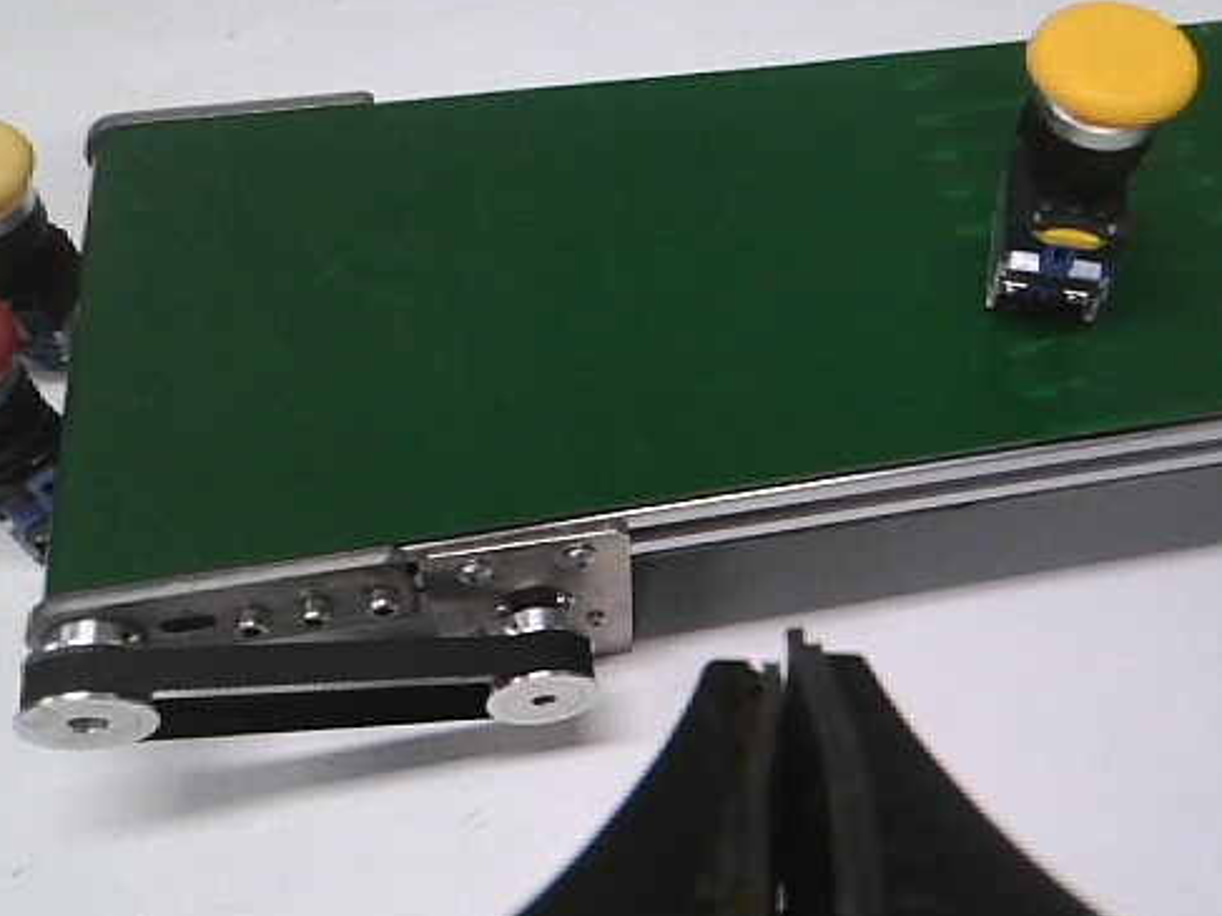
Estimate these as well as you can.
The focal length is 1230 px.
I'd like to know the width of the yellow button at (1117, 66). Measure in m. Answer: It measures about 0.04 m.
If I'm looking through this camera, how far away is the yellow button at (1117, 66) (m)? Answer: I'd say 0.28 m.
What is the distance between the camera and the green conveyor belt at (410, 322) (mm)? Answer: 319 mm.
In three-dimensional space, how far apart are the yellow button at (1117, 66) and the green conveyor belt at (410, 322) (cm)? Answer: Approximately 18 cm.
